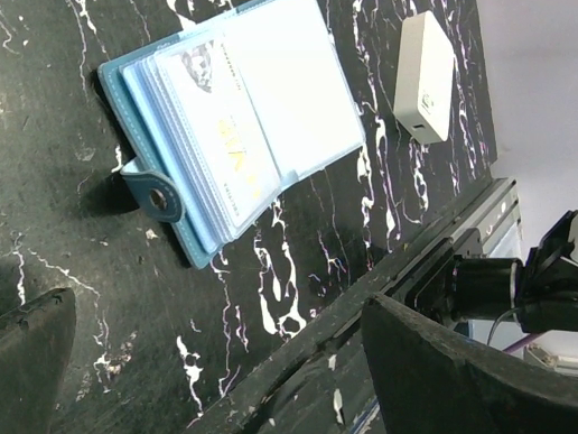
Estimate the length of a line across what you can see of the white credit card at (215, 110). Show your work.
Real size ~ 8.8 cm
Edges: (188, 45), (257, 211)
Size in the image = sqrt((257 - 188)**2 + (211 - 45)**2) = 180 px
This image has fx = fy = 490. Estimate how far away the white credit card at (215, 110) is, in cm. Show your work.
Distance = focal length * real size / size in the image = 490 * 8.8 / 180 = 24.0 cm
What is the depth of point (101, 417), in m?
0.21
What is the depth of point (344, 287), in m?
0.35
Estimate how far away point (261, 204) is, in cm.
26.2
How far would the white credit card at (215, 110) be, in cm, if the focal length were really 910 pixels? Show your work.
Distance = focal length * real size / size in the image = 910 * 8.8 / 180 = 44.5 cm
